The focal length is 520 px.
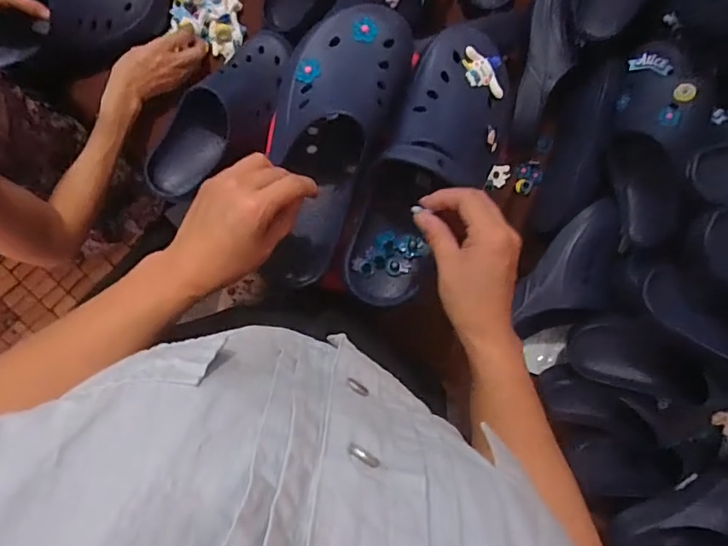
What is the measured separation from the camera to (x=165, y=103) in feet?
2.731

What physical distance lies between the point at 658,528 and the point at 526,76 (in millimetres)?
727

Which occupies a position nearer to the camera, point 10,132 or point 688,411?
point 10,132

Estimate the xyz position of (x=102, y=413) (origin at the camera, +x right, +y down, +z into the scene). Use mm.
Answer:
(-102, 55, 204)

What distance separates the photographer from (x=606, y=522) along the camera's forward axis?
850mm

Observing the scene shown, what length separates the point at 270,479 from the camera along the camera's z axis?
7.68 inches

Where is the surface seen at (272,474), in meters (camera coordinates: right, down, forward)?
(-0.035, 0.076, 0.197)

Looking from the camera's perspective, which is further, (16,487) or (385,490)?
(385,490)

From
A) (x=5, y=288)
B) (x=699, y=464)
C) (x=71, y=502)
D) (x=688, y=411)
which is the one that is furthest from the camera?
(x=5, y=288)

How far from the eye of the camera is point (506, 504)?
0.239m

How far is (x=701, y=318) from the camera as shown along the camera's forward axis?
628mm

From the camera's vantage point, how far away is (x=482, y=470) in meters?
0.254

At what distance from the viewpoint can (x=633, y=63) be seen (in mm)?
731

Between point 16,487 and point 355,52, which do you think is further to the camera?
point 355,52

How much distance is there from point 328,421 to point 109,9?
2.404ft

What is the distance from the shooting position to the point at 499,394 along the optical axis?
40.0 centimetres

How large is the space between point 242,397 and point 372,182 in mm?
326

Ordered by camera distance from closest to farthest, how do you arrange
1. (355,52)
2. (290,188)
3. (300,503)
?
(300,503)
(290,188)
(355,52)

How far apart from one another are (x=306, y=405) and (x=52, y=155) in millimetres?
662

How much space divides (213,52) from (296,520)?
76.2 cm

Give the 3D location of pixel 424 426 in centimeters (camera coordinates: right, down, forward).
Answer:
(3.3, 8.4, 28.4)

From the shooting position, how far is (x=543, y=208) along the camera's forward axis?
828 millimetres

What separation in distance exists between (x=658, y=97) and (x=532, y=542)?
666 millimetres
